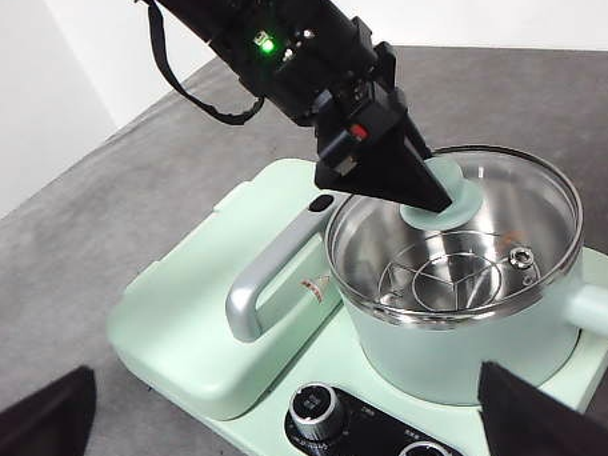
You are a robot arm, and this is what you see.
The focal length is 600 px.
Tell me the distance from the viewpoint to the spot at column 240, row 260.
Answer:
The depth is 51.3 centimeters.
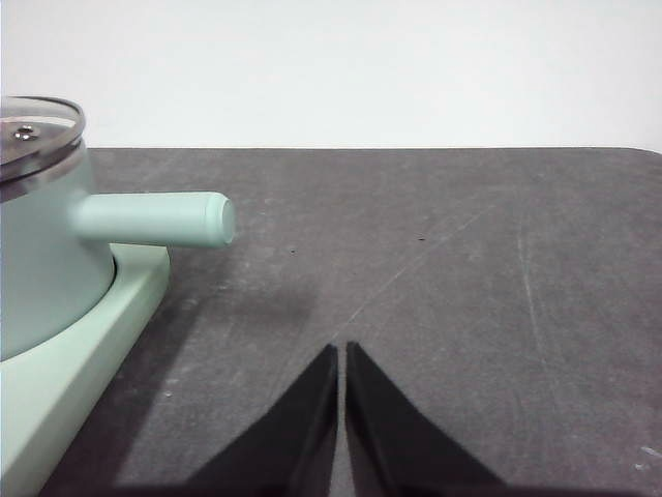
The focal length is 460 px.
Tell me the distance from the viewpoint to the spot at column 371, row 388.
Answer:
The depth is 9.5 centimeters.
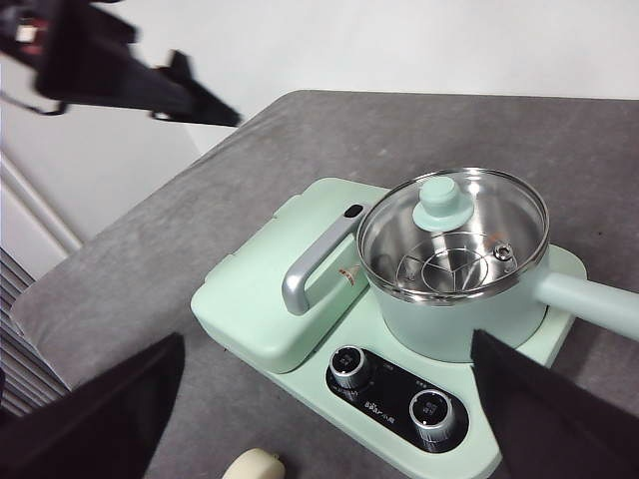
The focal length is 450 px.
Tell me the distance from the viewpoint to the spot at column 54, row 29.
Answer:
The depth is 28.5 centimeters.
